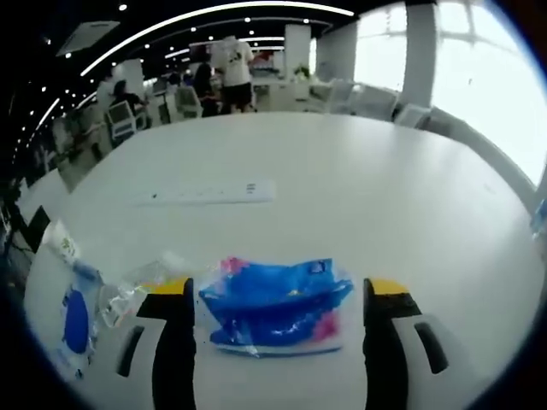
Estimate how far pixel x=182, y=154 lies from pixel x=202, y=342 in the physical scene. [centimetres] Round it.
45 centimetres
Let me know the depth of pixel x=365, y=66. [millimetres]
2592 millimetres
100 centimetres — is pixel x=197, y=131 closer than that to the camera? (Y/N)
Y
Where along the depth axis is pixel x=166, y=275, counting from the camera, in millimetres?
183 millimetres
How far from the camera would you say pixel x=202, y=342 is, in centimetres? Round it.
13 centimetres
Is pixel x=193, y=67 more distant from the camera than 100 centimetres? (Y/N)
Y
